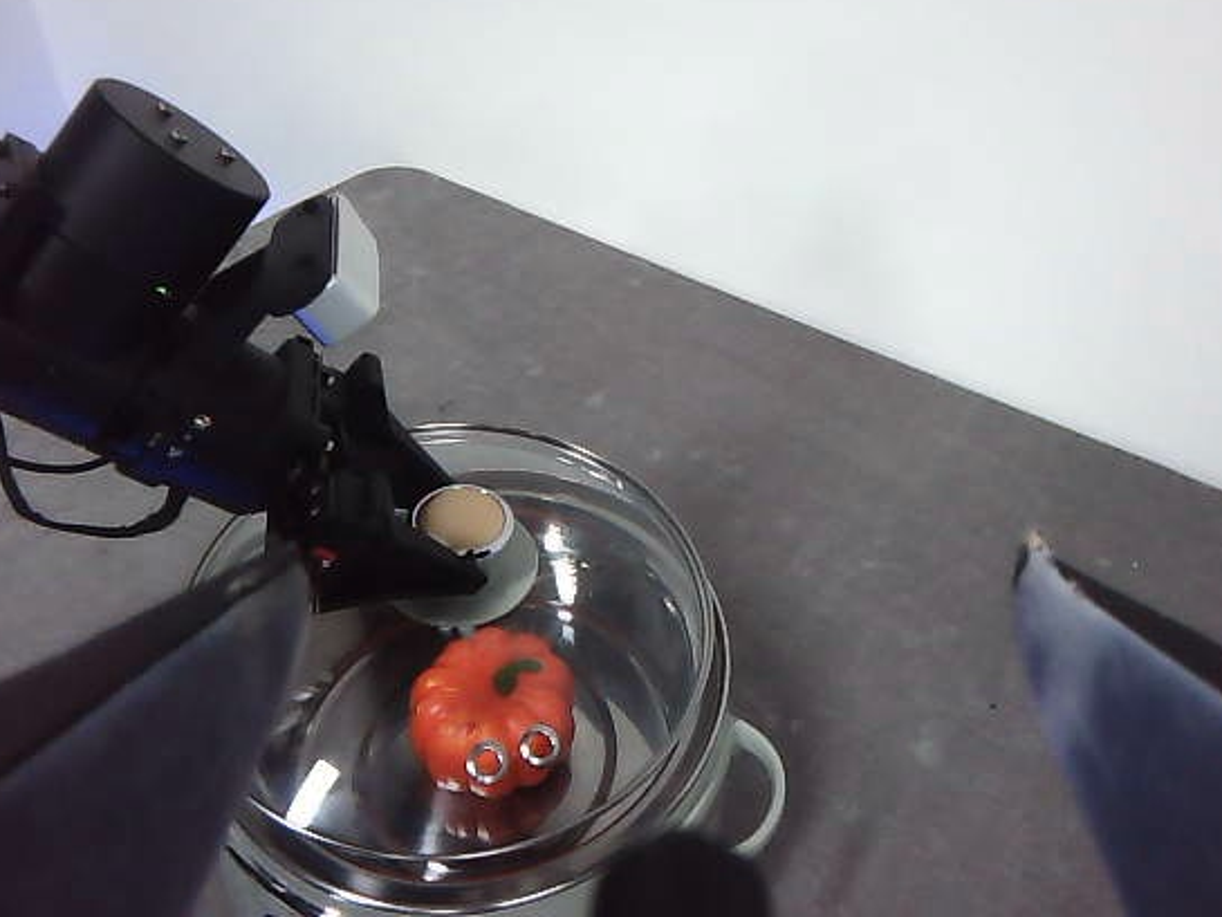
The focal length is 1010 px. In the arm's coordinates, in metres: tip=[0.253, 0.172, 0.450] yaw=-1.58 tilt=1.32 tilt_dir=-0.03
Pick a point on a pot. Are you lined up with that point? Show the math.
Pot: at (489, 859)
Spot straight below the gripper: below the picture
Error right in the picture: about -0.039 m
Error up in the picture: about 0.121 m
Picture right, in the arm's axes = (cos(yaw), sin(yaw)) = (cos(-1.58), sin(-1.58)) = (-0.009, -1.000)
Picture up, in the arm's axes = (-sin(yaw), cos(yaw)) = (1.000, -0.009)
Move = error right * picture right + error up * picture up = -0.039 * (-0.009, -1.000) + 0.121 * (1.000, -0.009) = (0.121, 0.038) m
Goal = tip + move = (0.253, 0.172) + (0.121, 0.038) = (0.374, 0.210) m
Distance to move = sqrt(0.121^2 + 0.038^2) = 0.127 m
Lined up (within 0.02 m)? 0.127 >= 0.02, so no
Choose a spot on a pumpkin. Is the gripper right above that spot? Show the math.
Pumpkin: at (494, 725)
Spot straight below the gripper: below the picture
Error right in the picture: about -0.049 m
Error up in the picture: about 0.204 m
Picture right, in the arm's axes = (cos(yaw), sin(yaw)) = (cos(-1.58), sin(-1.58)) = (-0.009, -1.000)
Picture up, in the arm's axes = (-sin(yaw), cos(yaw)) = (1.000, -0.009)
Move = error right * picture right + error up * picture up = -0.049 * (-0.009, -1.000) + 0.204 * (1.000, -0.009) = (0.204, 0.047) m
Goal = tip + move = (0.253, 0.172) + (0.204, 0.047) = (0.457, 0.219) m
Distance to move = sqrt(0.204^2 + 0.047^2) = 0.209 m
Lined up (within 0.02 m)? 0.209 >= 0.02, so no
